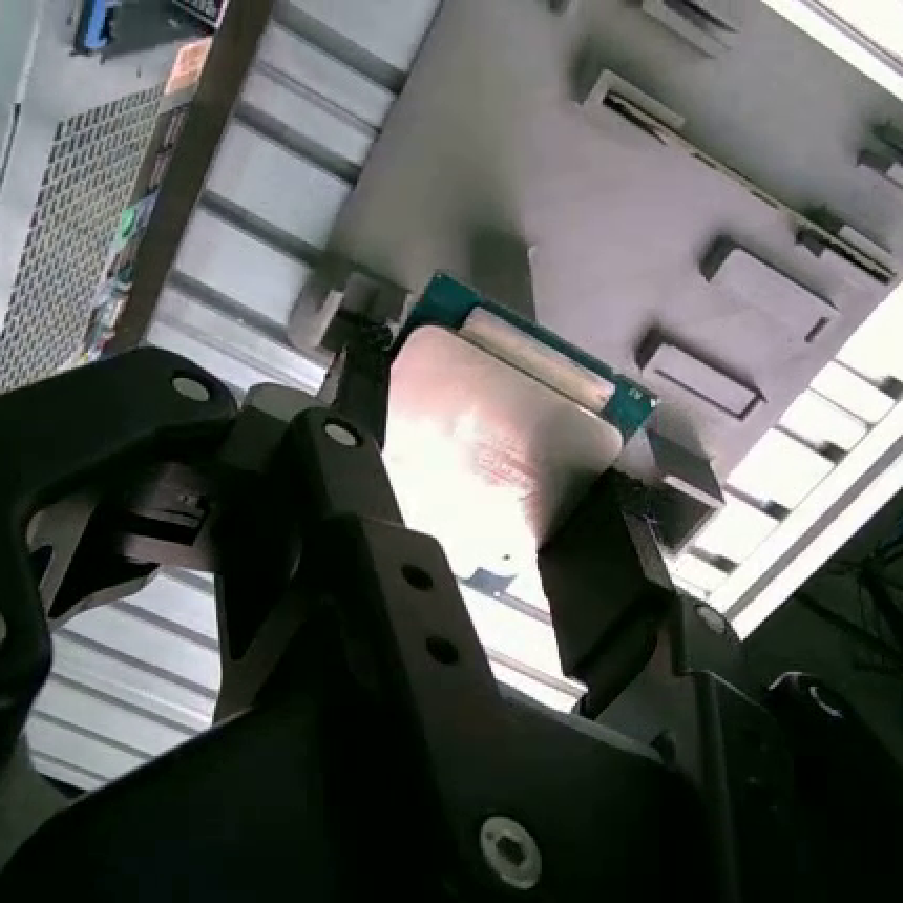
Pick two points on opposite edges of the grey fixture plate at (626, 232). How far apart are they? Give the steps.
Physical size ≈ 21.0 cm
Edge pixels: (385, 129), (893, 285)
Apparent size = √((893 − 385)² + (285 − 129)²) = 531 px
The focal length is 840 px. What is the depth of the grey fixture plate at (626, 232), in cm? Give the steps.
Depth = focal length × physical size ÷ apparent size = 840 × 21.0 ÷ 531 = 33.2 cm
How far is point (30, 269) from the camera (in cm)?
23.6
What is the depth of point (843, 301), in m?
0.355
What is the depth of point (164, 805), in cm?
6.2
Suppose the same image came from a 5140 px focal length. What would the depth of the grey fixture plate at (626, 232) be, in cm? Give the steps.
Depth = focal length × physical size ÷ apparent size = 5140 × 21.0 ÷ 531 = 203.3 cm
